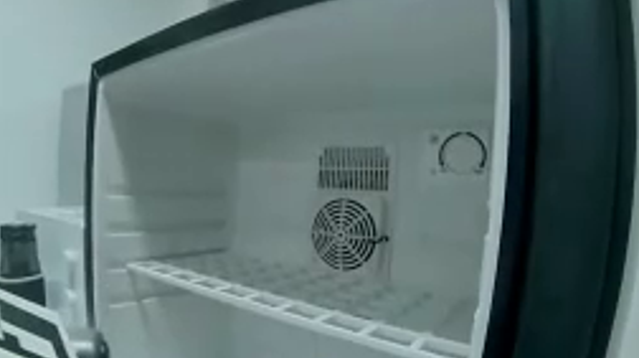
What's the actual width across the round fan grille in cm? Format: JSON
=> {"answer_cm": 7.8}
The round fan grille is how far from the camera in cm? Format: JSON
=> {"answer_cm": 42.0}
